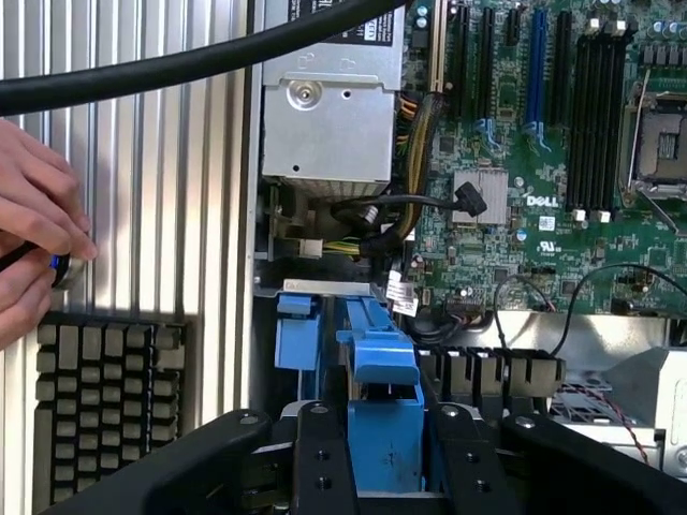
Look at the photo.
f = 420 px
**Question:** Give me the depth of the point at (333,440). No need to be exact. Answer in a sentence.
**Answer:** The distance from the camera to the point at (333,440) is 0.09 metres.

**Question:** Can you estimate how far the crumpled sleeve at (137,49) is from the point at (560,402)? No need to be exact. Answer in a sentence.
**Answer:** I can't answer that: there isn't a crumpled sleeve in the photo.

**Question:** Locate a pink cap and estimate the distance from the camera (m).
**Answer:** I can't answer that: there isn't a pink cap in the photo.

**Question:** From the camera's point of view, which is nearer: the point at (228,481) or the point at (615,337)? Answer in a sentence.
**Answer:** In the comparison between the point at (228,481) and the point at (615,337), the closer to the camera is the point at (228,481).

